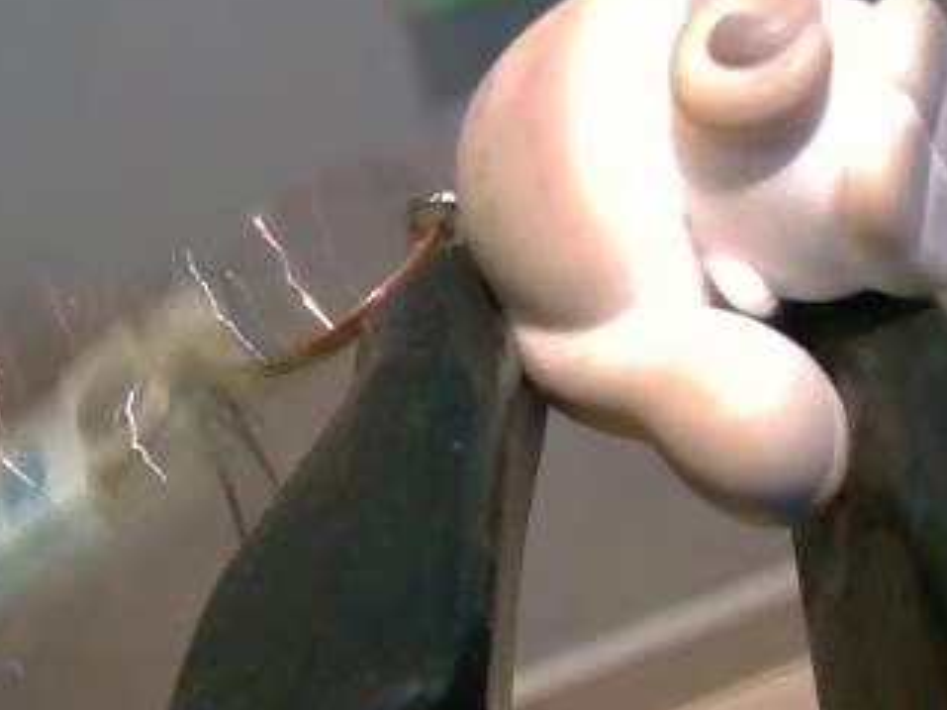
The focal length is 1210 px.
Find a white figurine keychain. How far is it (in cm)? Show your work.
Location: (710, 138)
Edges: (564, 409), (875, 1)
Size in the image = sqrt((875 - 564)^2 + (409 - 1)^2) = 513 px
Physical size ≈ 3.5 cm
Distance from the camera = focal length * physical size / size in the image = 1210 * 3.5 / 513 = 8.3 cm
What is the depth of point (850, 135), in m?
0.08
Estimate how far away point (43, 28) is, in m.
0.47
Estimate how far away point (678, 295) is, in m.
0.08
